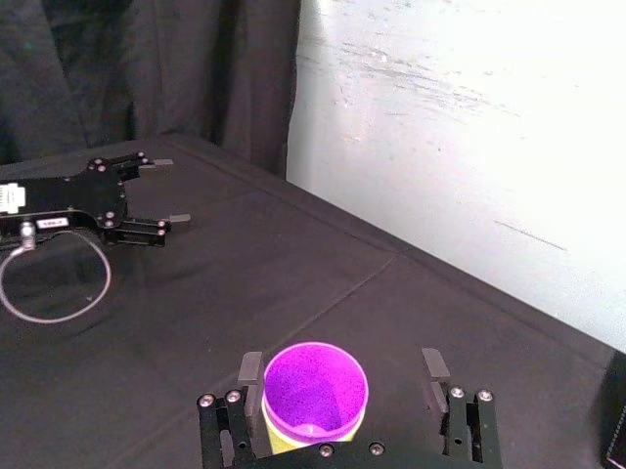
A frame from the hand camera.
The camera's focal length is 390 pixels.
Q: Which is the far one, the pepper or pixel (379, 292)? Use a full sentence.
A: The camera can't see the pepper from here.
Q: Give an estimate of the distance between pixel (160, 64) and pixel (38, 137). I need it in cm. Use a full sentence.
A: The straight-line distance between pixel (160, 64) and pixel (38, 137) is 26 centimeters.
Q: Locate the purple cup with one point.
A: (315, 390)
